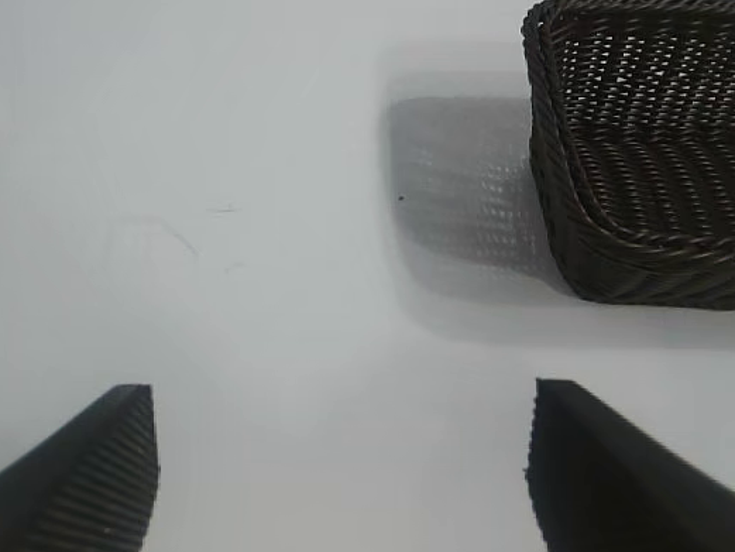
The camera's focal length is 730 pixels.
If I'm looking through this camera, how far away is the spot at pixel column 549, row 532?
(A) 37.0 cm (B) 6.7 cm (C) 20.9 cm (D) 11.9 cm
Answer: (D) 11.9 cm
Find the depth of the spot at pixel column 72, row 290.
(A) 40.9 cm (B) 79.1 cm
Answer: (A) 40.9 cm
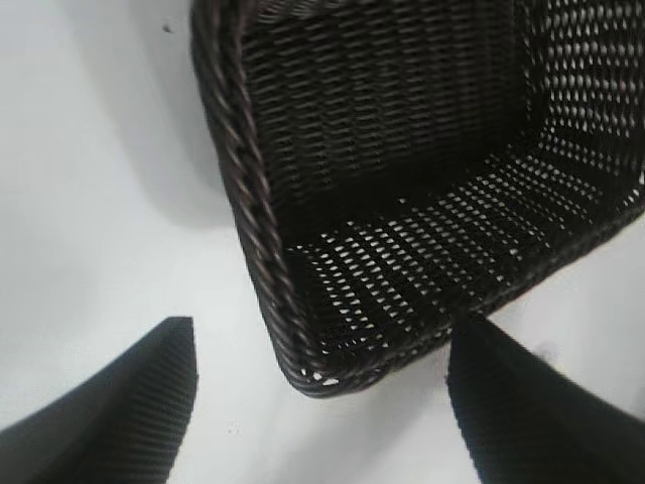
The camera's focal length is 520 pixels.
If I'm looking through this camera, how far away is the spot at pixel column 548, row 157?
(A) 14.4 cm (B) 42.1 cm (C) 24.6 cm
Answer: (B) 42.1 cm
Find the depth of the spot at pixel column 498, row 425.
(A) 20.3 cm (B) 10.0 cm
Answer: (B) 10.0 cm
